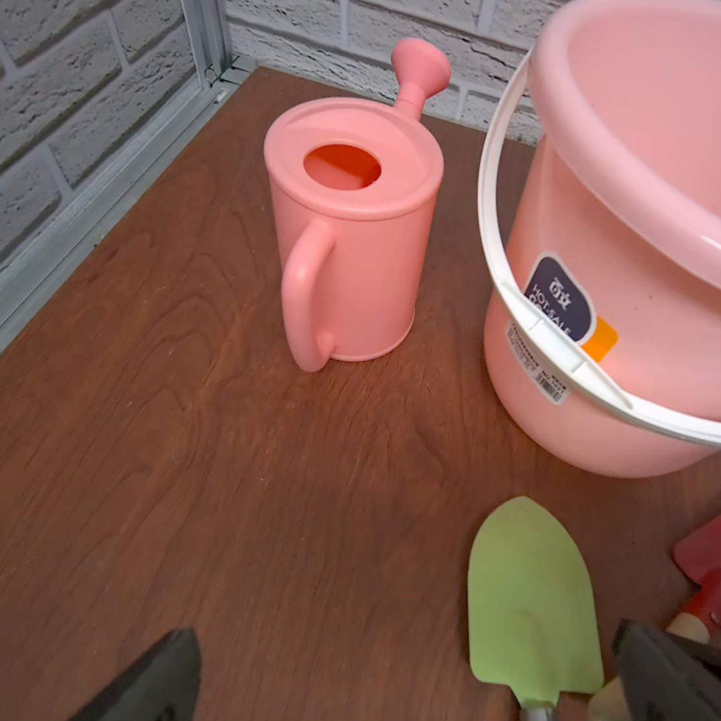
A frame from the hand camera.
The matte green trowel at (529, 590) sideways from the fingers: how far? 6.6 centimeters right
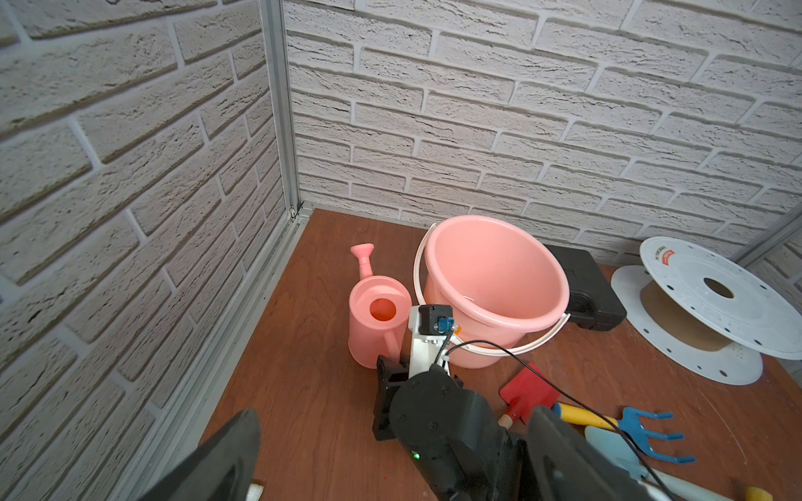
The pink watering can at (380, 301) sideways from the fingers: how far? 2.3 centimeters left
